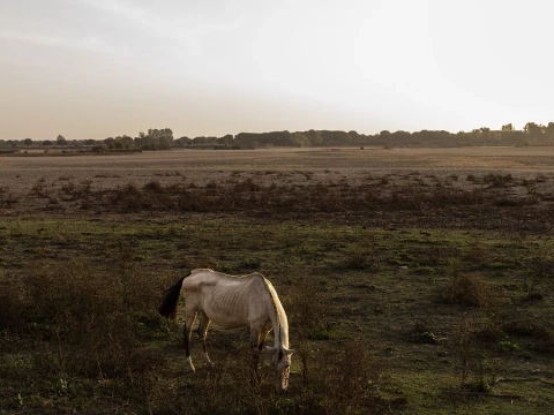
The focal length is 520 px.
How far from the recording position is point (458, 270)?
588 inches

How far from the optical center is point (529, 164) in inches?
2872

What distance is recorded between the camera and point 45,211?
95.9 ft

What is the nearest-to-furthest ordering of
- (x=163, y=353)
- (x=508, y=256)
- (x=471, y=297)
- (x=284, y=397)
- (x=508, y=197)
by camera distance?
1. (x=284, y=397)
2. (x=163, y=353)
3. (x=471, y=297)
4. (x=508, y=256)
5. (x=508, y=197)

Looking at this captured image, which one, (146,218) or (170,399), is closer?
(170,399)

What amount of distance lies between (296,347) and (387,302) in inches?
159

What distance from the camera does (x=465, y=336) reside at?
9.74m

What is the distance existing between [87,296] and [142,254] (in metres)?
7.49

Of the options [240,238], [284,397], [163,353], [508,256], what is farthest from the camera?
[240,238]

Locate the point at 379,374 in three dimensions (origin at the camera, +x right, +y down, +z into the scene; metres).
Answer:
(1.58, 2.59, 8.05)

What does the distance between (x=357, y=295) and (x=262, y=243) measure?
668 cm

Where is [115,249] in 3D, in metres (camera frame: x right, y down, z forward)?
(-5.70, 1.49, 18.07)

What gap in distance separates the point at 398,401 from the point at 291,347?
2.45 metres

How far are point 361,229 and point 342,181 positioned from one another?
82.8 ft

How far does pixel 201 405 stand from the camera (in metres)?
6.94

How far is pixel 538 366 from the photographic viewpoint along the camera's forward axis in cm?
899

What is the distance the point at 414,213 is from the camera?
90.9ft

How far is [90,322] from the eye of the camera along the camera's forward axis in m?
9.29

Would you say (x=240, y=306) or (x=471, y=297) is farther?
(x=471, y=297)

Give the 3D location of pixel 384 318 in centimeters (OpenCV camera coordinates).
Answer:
(236, 244, 1139)

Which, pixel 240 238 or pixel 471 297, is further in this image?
pixel 240 238

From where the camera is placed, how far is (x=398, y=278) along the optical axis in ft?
48.3

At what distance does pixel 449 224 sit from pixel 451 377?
16.7 metres
